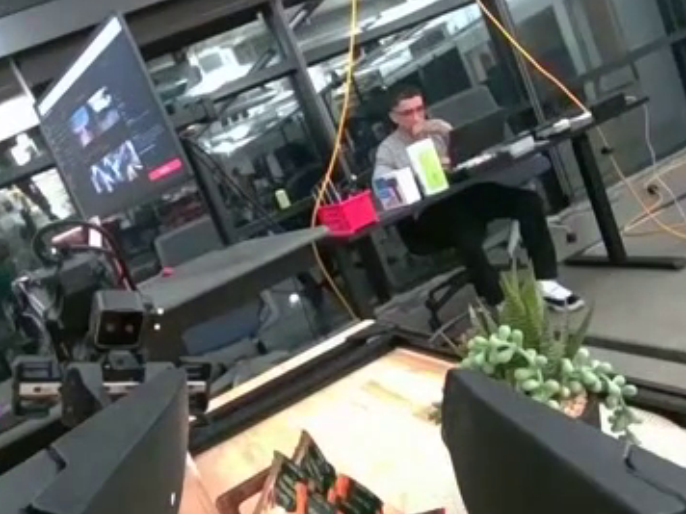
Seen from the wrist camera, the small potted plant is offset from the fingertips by 15.4 cm to the right.
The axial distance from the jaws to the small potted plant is 26.4 cm.
